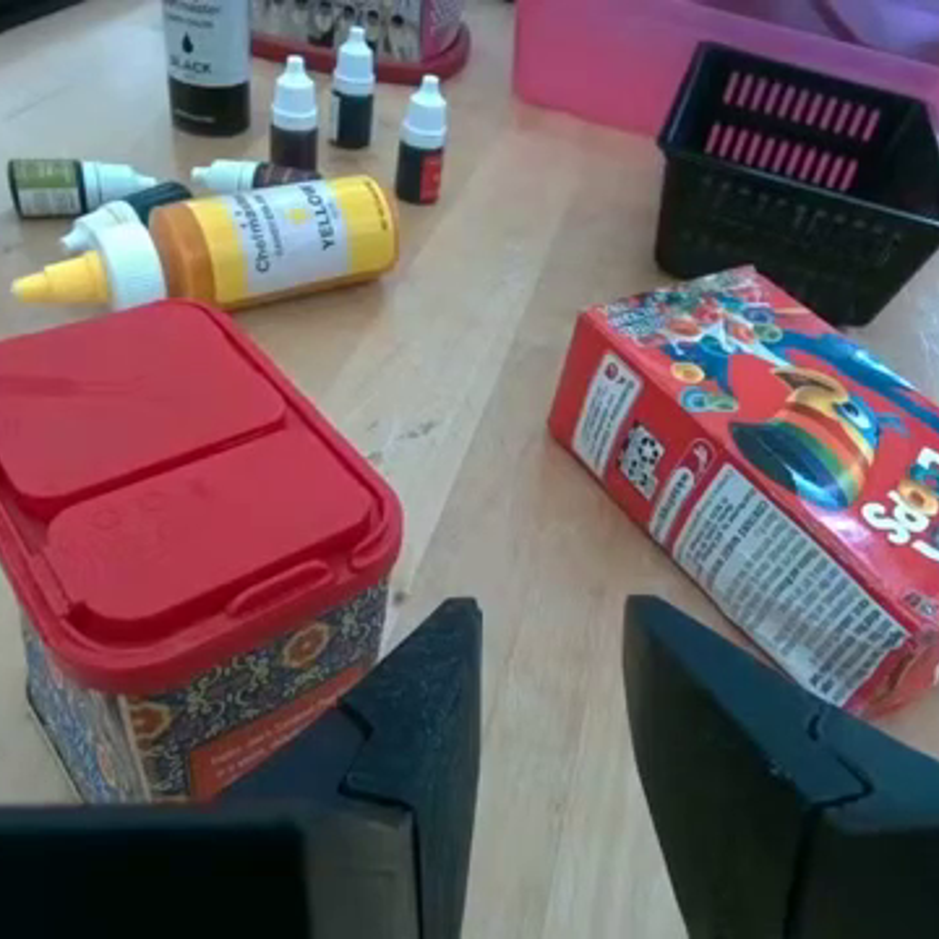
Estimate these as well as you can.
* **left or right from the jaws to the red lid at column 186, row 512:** left
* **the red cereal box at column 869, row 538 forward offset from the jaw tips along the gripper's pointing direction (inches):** 2.9
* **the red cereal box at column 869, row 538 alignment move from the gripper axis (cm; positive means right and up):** 7.8, -2.0
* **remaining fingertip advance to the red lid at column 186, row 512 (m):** 0.008
